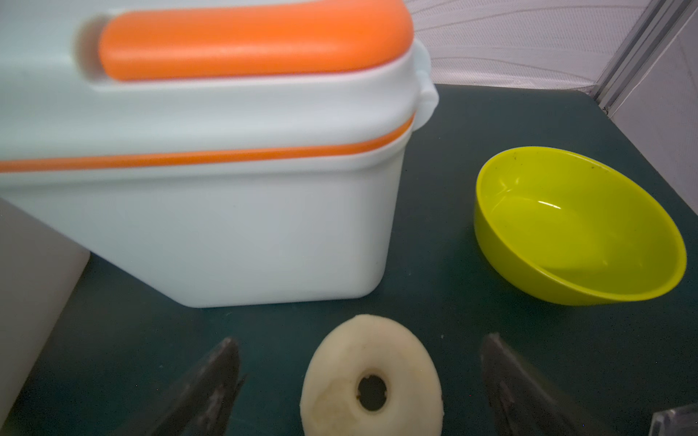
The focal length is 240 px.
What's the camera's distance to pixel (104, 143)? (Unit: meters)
~0.073 m
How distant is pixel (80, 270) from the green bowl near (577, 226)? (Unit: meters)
~0.407 m
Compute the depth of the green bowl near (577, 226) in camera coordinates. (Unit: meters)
~0.203 m
